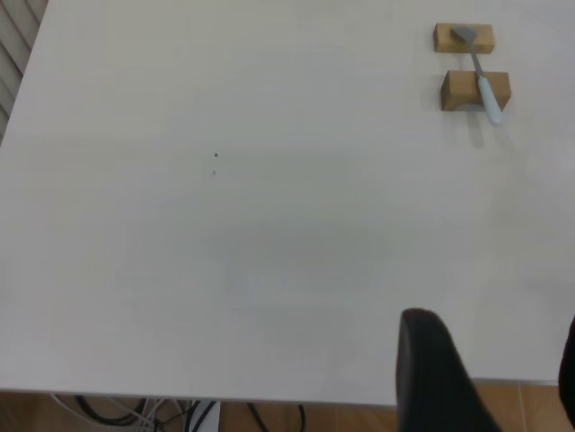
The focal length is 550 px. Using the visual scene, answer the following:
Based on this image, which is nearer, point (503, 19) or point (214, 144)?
point (214, 144)

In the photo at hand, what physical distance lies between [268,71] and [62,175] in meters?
0.240

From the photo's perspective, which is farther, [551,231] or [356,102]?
[356,102]

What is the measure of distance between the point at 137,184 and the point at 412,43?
33.8cm

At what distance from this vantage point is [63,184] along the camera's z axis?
54.3cm

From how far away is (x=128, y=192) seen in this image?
0.539 metres

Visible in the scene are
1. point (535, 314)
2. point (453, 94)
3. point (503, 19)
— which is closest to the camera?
point (535, 314)

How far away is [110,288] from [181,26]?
12.47 inches

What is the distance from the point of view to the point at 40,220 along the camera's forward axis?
1.723 ft

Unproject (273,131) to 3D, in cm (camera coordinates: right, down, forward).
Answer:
(-2.1, -9.4, 56.9)

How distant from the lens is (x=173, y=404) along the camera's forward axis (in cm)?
136.8

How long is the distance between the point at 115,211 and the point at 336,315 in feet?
0.763

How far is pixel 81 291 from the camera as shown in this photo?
0.494 metres

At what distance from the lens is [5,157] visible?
0.557 meters

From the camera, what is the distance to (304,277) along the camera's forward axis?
499 millimetres

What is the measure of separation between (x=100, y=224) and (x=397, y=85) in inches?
13.33

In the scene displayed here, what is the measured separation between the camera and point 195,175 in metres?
0.547

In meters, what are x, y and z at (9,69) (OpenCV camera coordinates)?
(-0.391, -0.210, 0.764)

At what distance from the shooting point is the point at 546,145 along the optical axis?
56.0 centimetres

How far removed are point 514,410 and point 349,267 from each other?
1.022 m

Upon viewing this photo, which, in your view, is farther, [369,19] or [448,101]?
[369,19]

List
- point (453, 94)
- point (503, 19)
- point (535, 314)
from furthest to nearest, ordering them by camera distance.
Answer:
point (503, 19) > point (453, 94) > point (535, 314)

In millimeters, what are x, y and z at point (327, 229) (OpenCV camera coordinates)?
(32, 6, 520)
